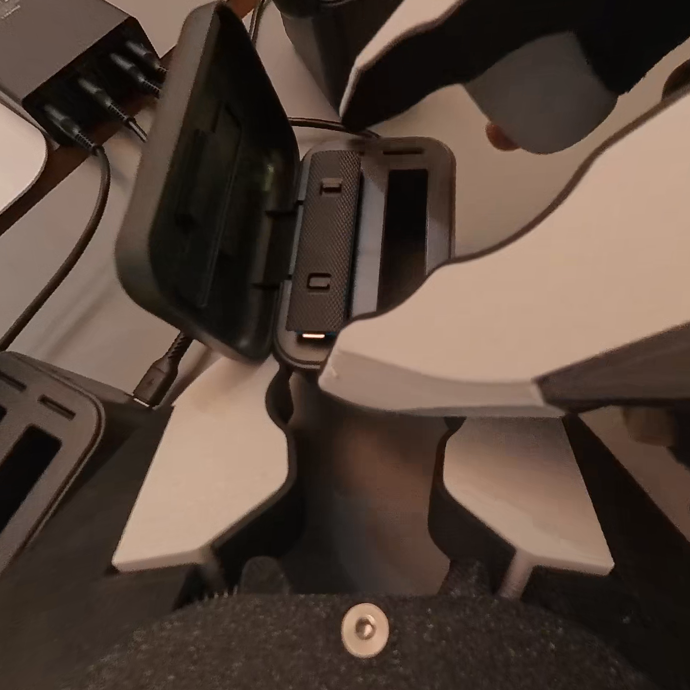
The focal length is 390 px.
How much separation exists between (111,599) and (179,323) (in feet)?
0.151

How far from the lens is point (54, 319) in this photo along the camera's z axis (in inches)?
7.09

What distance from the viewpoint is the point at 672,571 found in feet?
0.182

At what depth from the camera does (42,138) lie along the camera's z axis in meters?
0.216

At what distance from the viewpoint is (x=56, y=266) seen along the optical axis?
7.48 inches

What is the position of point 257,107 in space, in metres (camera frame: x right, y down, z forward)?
(-0.023, -0.065, 0.112)

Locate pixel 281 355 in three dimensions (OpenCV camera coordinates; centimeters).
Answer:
(-1.6, 0.3, 10.2)

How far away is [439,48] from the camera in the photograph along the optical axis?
0.089 meters

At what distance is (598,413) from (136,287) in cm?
14.2

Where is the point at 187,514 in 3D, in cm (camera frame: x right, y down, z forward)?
(-2.6, 2.9, 6.8)

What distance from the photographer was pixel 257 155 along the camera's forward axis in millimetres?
117

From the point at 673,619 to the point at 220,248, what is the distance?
108 mm

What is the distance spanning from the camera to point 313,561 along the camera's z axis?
0.424ft

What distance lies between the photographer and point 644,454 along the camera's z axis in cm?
12.4

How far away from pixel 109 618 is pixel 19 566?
0.060ft

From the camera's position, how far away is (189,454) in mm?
79

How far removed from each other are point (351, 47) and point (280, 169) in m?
0.083
